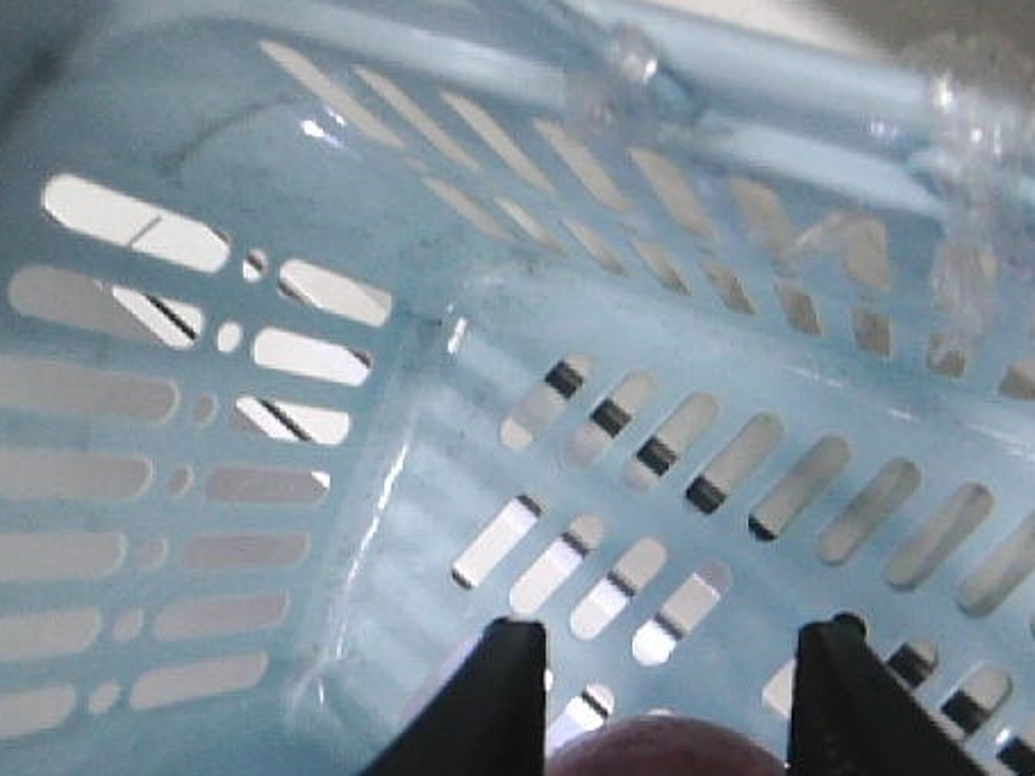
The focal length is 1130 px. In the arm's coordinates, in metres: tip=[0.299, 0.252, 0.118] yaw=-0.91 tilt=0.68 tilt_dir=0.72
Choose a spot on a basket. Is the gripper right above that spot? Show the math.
Basket: at (410, 294)
Going straight down, the gripper lands at: (678, 706)
Gap right in the image ~ -0.080 m
Gap up in the image ~ 0.120 m
Image right, in the arm's axes = (cos(yaw), sin(yaw)) = (cos(-0.91), sin(-0.91)) = (0.614, -0.790)
Image up, in the arm's axes = (-sin(yaw), cos(yaw)) = (0.790, 0.614)
Move = gap right * image right + gap up * image up = -0.080 * (0.614, -0.790) + 0.120 * (0.790, 0.614) = (0.046, 0.137) m
Target = tip + move = (0.299, 0.252) + (0.046, 0.137) = (0.345, 0.389) m
Distance to move = sqrt(0.046**2 + 0.137**2) = 0.145 m
Lined up (within 0.02 m)? 0.145 >= 0.02, so no
